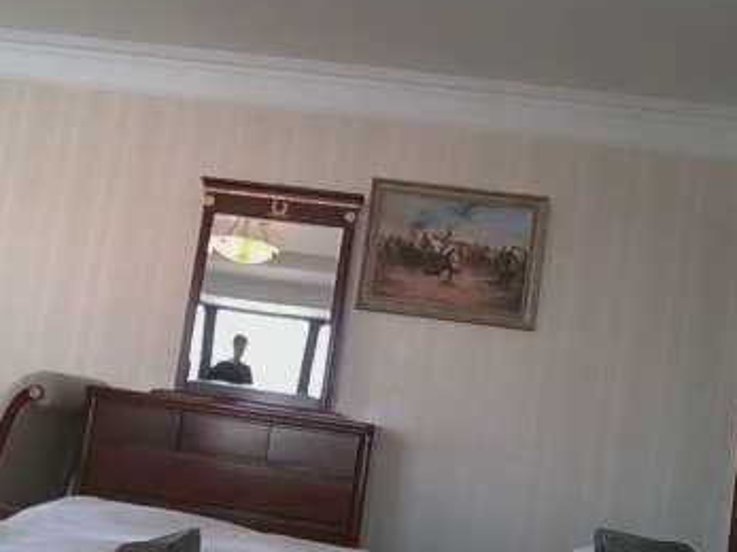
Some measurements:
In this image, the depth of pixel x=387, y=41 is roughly 363 cm.
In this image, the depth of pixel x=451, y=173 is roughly 385 cm.
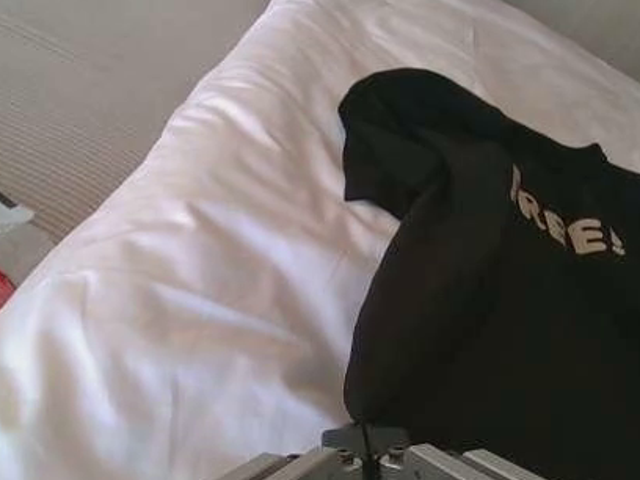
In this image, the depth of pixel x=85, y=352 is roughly 32 cm.
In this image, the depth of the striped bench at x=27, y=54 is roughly 85 cm.
